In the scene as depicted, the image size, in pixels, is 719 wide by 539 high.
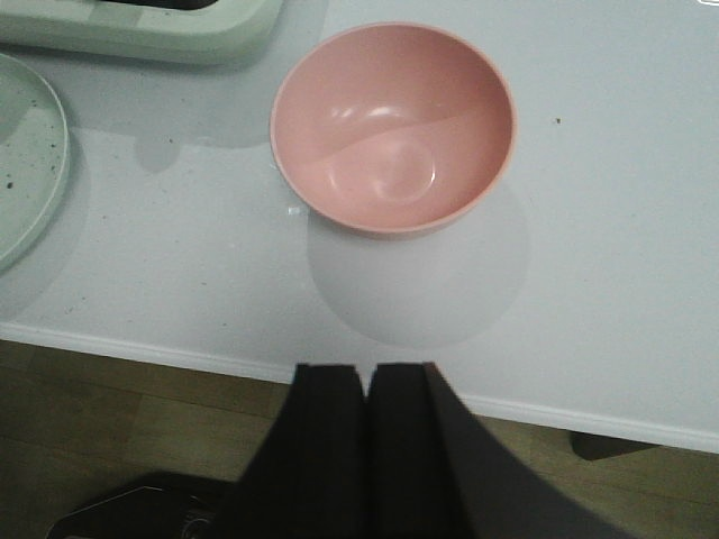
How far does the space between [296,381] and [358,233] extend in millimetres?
191

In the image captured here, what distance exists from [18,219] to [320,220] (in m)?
0.189

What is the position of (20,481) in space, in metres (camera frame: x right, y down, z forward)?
(-0.642, 0.418, 1.036)

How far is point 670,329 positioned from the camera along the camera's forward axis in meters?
0.309

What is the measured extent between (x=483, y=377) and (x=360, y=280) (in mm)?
90

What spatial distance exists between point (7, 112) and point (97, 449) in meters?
0.856

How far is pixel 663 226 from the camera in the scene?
33.2 centimetres

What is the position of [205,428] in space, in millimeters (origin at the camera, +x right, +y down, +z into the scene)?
(-302, 324, 1051)

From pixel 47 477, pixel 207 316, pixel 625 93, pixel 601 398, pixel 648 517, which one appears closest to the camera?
pixel 601 398

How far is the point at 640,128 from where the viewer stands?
357 mm

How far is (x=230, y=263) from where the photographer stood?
13.22 inches

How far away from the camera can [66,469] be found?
40.90 inches

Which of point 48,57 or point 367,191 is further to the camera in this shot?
point 48,57

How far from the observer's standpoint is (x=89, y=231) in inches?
13.65

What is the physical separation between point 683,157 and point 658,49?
0.280 ft

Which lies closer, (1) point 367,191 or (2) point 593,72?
(1) point 367,191

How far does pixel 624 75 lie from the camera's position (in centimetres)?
37.3

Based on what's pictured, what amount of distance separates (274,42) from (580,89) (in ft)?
0.703

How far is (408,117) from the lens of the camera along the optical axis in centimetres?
35.3

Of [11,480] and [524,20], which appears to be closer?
[524,20]

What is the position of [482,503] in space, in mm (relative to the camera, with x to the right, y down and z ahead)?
(15, 30, 68)

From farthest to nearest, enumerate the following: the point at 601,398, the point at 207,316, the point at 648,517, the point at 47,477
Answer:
1. the point at 47,477
2. the point at 648,517
3. the point at 207,316
4. the point at 601,398

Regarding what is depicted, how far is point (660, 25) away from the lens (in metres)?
0.388
